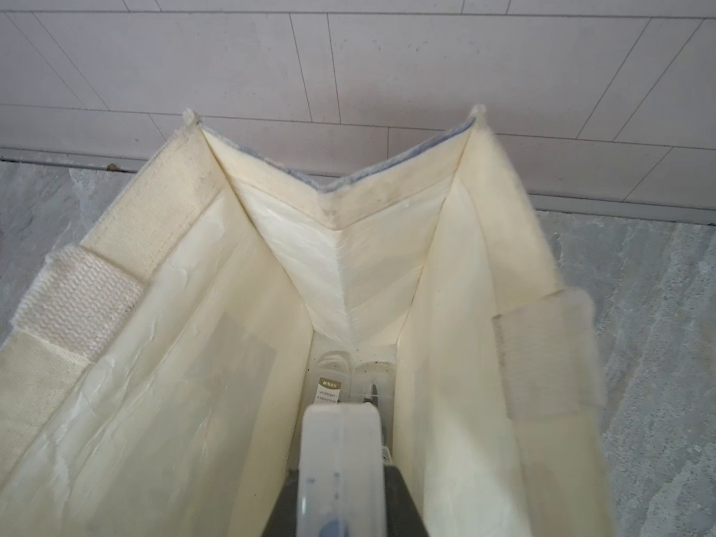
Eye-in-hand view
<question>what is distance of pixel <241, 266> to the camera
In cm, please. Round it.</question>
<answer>Around 21 centimetres</answer>
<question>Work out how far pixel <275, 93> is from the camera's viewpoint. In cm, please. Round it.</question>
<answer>Around 40 centimetres</answer>
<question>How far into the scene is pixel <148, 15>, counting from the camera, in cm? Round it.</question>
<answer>Around 35 centimetres</answer>
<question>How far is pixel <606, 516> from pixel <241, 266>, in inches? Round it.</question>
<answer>Around 8 inches</answer>
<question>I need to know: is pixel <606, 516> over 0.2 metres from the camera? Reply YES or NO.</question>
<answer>NO</answer>
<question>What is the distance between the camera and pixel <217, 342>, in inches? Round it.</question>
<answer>Around 9 inches</answer>
